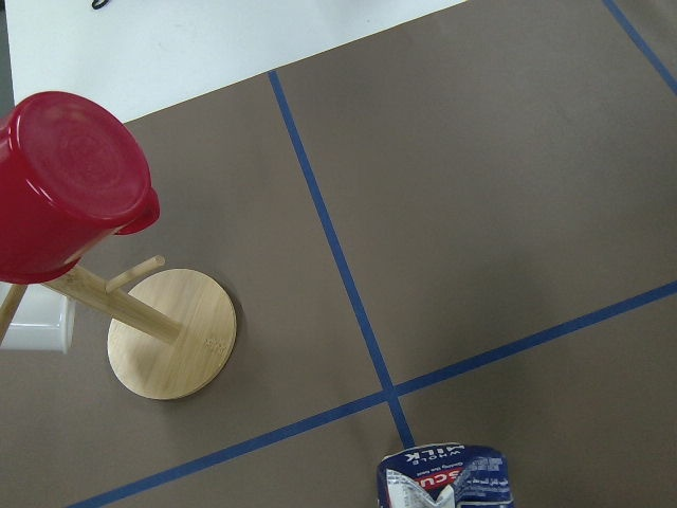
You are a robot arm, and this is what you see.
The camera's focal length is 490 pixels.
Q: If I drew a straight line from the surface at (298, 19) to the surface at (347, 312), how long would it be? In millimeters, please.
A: 442
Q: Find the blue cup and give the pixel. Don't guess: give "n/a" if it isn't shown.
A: n/a
